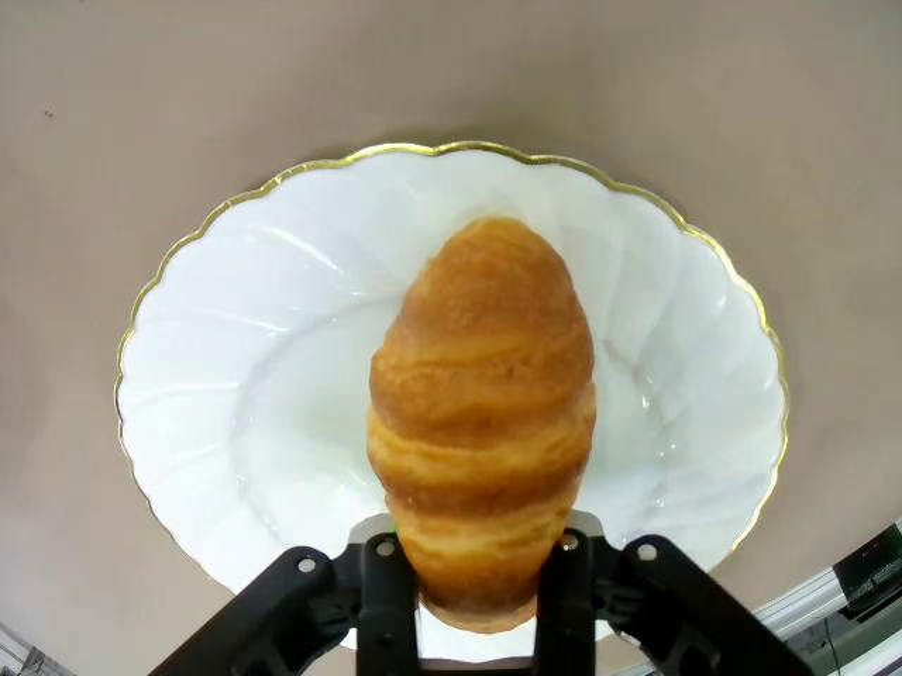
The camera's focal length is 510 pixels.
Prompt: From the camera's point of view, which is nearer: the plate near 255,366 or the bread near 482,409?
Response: bread

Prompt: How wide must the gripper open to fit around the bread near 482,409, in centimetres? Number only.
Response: 4.7

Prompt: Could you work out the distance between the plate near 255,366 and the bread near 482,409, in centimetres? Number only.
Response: 7.3

